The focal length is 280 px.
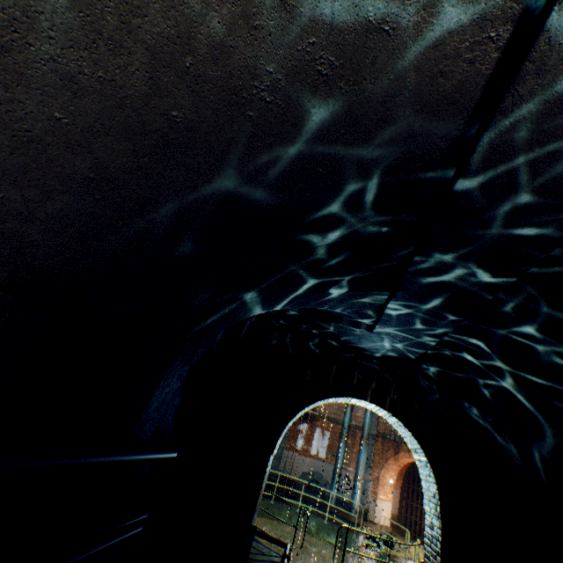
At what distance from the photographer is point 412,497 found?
1873cm

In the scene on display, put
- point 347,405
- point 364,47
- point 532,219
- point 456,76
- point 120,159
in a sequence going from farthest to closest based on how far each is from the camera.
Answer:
point 347,405 → point 532,219 → point 456,76 → point 364,47 → point 120,159

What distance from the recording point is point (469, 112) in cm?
151

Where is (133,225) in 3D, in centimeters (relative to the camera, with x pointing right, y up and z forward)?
(-73, 27, 138)

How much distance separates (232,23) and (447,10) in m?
0.89

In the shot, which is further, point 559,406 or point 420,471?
point 420,471

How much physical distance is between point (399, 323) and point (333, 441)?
59.2 feet

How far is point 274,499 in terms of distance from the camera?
1438cm

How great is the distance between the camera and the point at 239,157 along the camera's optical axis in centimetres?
148

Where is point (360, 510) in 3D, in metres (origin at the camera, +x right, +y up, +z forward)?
(4.51, -13.13, 16.12)

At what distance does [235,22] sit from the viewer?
104 cm

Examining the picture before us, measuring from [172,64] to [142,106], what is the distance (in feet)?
0.63

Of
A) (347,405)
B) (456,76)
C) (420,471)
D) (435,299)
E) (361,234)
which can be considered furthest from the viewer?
(347,405)

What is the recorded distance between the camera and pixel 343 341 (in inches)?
191

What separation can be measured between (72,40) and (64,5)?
0.25 ft

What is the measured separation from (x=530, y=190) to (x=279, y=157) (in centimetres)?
150

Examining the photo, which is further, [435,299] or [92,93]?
[435,299]

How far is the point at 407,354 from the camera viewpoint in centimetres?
446

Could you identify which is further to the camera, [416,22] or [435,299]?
[435,299]

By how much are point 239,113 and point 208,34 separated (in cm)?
31

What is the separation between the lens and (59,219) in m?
1.12

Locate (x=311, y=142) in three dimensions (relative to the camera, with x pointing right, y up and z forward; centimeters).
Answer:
(17, 78, 157)

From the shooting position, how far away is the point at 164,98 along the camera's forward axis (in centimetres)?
110
